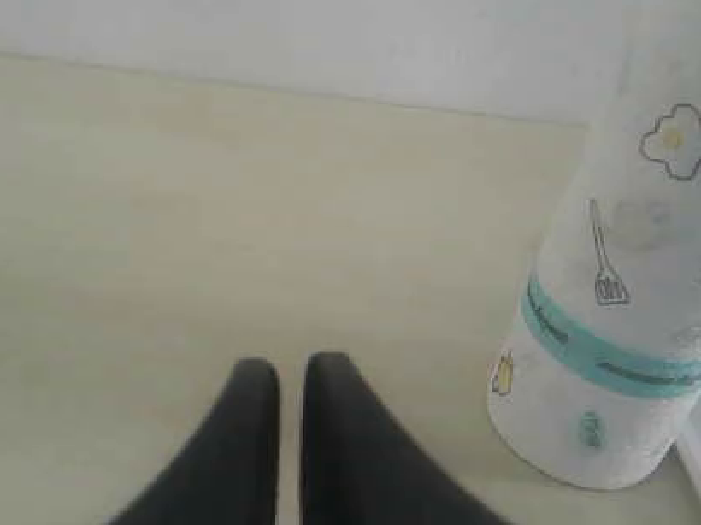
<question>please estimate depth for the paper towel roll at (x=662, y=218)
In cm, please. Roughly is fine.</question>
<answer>around 30 centimeters</answer>
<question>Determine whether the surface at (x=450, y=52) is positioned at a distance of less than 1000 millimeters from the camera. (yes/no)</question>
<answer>yes</answer>
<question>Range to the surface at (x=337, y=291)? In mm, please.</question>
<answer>around 457 millimeters</answer>
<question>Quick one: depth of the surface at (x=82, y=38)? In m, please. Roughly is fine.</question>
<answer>around 0.64 meters</answer>
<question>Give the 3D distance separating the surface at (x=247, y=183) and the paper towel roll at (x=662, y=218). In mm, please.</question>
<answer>around 301 millimeters</answer>
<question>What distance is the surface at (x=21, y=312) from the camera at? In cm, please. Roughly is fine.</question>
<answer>around 40 centimeters</answer>
